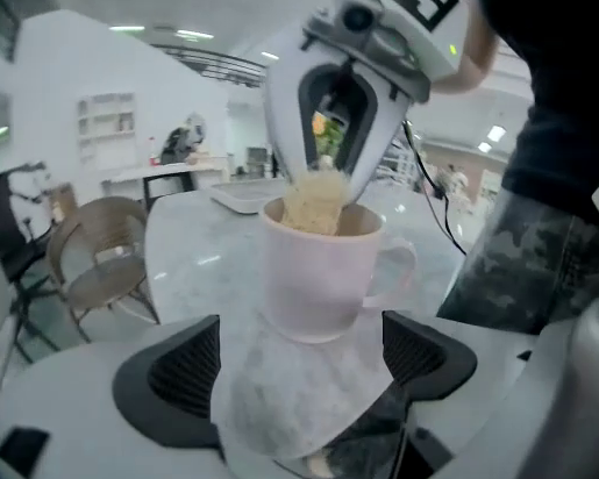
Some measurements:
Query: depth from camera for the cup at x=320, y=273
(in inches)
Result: 4.0 in
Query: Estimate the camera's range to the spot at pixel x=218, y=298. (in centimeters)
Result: 15.2 cm
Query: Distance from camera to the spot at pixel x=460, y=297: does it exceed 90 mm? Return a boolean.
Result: true
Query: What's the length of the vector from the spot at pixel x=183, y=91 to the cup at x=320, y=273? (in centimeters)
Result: 364.8 cm
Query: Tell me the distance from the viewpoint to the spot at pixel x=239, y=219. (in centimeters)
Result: 32.5 cm
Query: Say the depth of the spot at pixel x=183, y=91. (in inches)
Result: 79.6 in
